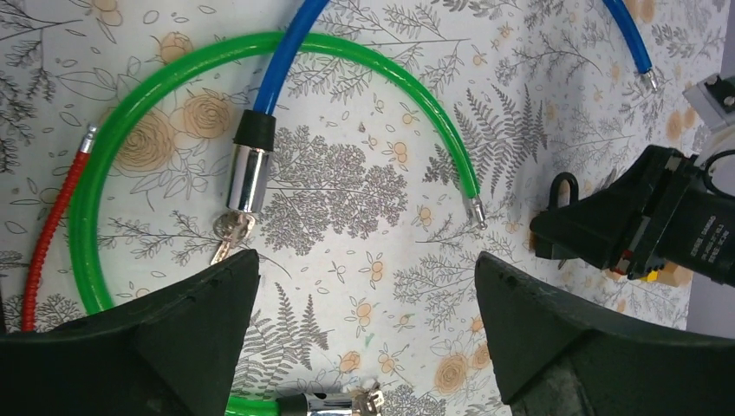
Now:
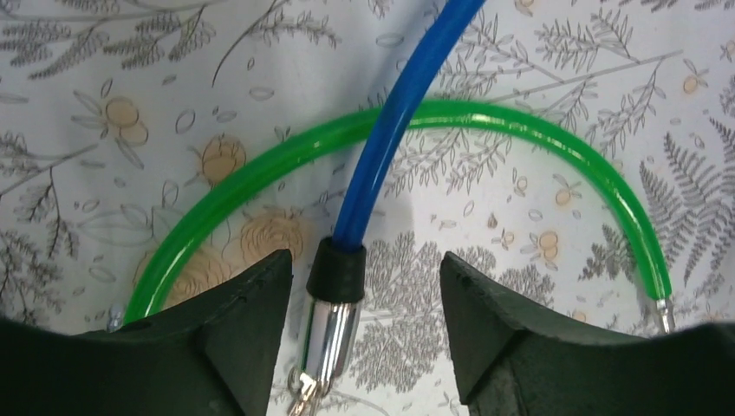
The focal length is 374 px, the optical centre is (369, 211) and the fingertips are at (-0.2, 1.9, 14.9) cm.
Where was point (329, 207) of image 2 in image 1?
[249, 97]
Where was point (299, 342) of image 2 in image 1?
[224, 187]
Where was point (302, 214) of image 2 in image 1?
[230, 99]
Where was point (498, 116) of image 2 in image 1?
[364, 54]
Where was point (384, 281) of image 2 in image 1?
[287, 159]
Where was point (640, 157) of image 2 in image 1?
[454, 101]
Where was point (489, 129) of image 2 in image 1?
[357, 62]
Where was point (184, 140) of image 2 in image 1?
[148, 30]
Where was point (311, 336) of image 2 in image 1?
[235, 175]
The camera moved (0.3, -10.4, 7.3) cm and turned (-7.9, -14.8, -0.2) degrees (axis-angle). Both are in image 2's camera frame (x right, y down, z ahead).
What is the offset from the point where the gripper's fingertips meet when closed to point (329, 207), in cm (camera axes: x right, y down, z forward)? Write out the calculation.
In image 1: (249, 97)
Lens distortion: small
Without the rotation = (249, 97) rotated by (7.9, 14.8, 0.2) degrees = (347, 44)
Shift in y = 44 − 207 = -163 px
Pixels from centre = 44 − 211 = -167 px
Depth = (focal length × move down − pixels from centre × move ahead) / shift = (374 × (-10.4) − (-167) × 7.3) / (-163) = (-3889.6 − (-1219.1)) / (-163) = -2670.5 / (-163) = 16.4 cm
Right of the camera = (x − centre x) × depth / focal length = (329 − 369) × 16.4 / 374 = -1.8 cm
Down from the camera = (y − centre y) × depth / focal length = (207 − 211) × 16.4 / 374 = -0.2 cm
From the fingertips = (right, down, depth) − fingertips = (-1.8, -0.2, 16.4) − (-0.2, 1.9, 14.9) = (-1.6, -2.1, 1.5) cm
Would the fingertips close on that exact spot? no
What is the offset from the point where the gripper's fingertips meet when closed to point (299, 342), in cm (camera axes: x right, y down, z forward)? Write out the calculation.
In image 1: (224, 187)
Lens distortion: small
Without the rotation = (224, 187) rotated by (7.9, 14.8, 0.2) degrees = (326, 137)
Shift in y = 137 − 342 = -205 px
Pixels from centre = 137 − 211 = -74 px
Depth = (focal length × move down − pixels from centre × move ahead) / shift = (374 × (-10.4) − (-74) × 7.3) / (-205) = (-3889.6 − (-540.2)) / (-205) = -3349.4 / (-205) = 16.3 cm
Right of the camera = (x − centre x) × depth / focal length = (299 − 369) × 16.3 / 374 = -3.1 cm
Down from the camera = (y − centre y) × depth / focal length = (342 − 211) × 16.3 / 374 = 5.7 cm
From the fingertips = (right, down, depth) − fingertips = (-3.1, 5.7, 16.3) − (-0.2, 1.9, 14.9) = (-2.9, 3.8, 1.4) cm
Would the fingertips close on that exact spot? no
